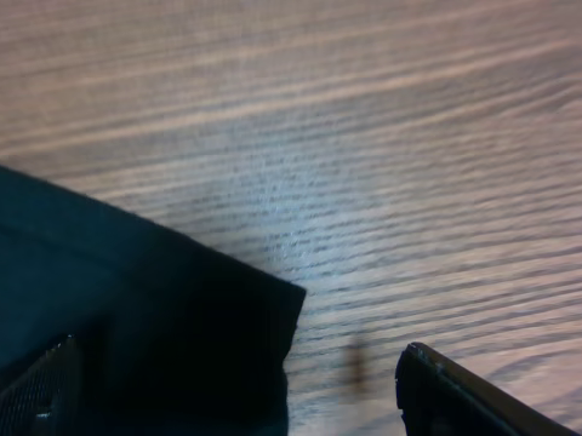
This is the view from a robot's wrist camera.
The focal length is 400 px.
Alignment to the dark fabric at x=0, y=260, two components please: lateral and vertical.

7.9 cm to the left and 0.3 cm up

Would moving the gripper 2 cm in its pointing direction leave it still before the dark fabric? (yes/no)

yes

